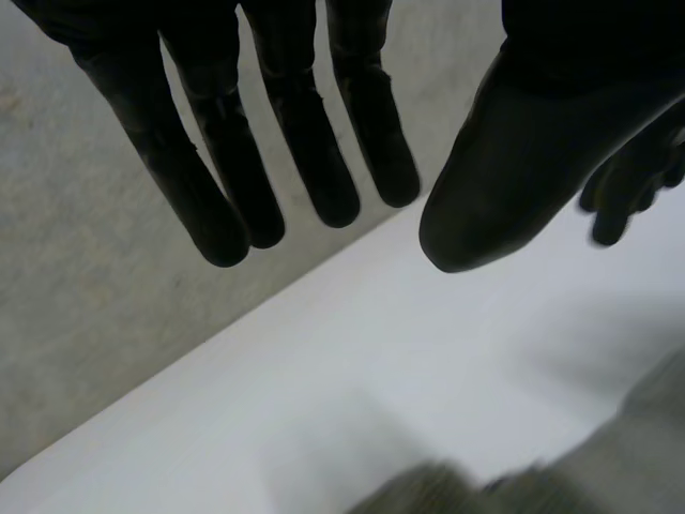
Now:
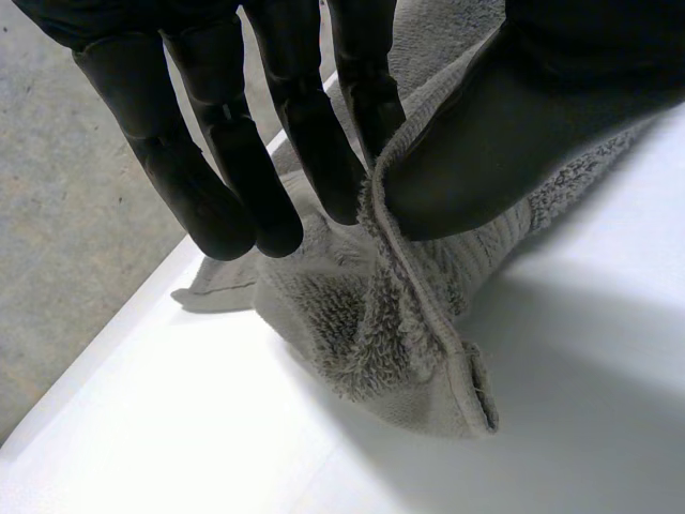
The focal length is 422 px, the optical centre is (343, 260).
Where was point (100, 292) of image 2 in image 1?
[133, 361]
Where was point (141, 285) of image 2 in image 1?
[172, 364]
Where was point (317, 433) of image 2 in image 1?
out of view
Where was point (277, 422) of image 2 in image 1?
out of view
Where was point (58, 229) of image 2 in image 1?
[117, 297]
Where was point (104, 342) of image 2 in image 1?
[122, 416]
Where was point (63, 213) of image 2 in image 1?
[127, 284]
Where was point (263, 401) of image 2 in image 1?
out of view
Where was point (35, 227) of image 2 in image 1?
[99, 291]
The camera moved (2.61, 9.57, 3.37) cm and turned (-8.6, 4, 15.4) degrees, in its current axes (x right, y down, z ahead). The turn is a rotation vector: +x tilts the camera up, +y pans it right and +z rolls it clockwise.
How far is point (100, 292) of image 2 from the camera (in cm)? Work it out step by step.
In image 1: (133, 361)
Lens distortion: small
Without the rotation = (133, 361) rotated by (8.6, -4, -15.4) degrees = (130, 355)
Shift in y = 355 - 292 = 63 px
Pixels from centre = 355 - 260 = 95 px
Depth = (focal length · move down - pixels from centre · move ahead) / shift = (422 · 9.57 - 95 · 3.37) / 63 = (4038.54 - 320.15) / 63 = 3718.39 / 63 = 59.0 cm
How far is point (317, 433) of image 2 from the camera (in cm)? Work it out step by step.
In image 1: out of view, so can't triangulate
Depth ≈ 19.8 cm
